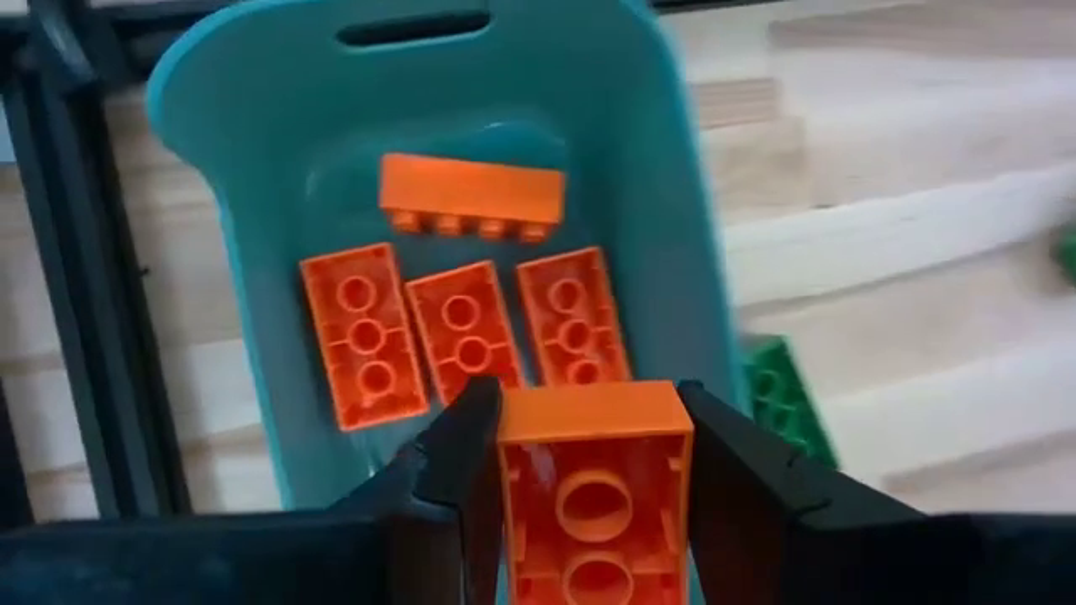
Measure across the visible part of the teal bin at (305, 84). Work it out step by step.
Real span ≈ 14.4 cm
Edge pixels: (232, 265), (698, 159)
Span in the image = √((698 - 232)² + (265 - 159)²) = 478 px
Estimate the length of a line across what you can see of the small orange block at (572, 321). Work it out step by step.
Real span ≈ 3.4 cm
Edge pixels: (530, 330), (616, 312)
Span in the image = √((616 - 530)² + (330 - 312)²) = 88 px
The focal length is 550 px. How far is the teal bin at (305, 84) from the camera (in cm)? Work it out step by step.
Distance = focal length × real span / span in the image = 550 × 14.4 / 478 = 16.6 cm
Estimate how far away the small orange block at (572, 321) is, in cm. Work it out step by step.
Distance = focal length × real span / span in the image = 550 × 3.4 / 88 = 21.2 cm
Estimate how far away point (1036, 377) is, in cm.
27.1
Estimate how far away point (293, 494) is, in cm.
17.1
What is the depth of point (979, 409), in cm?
26.6
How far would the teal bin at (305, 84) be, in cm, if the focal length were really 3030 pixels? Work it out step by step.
Distance = focal length × real span / span in the image = 3030 × 14.4 / 478 = 91.3 cm
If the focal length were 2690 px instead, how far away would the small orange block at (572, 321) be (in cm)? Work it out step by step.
Distance = focal length × real span / span in the image = 2690 × 3.4 / 88 = 103.9 cm
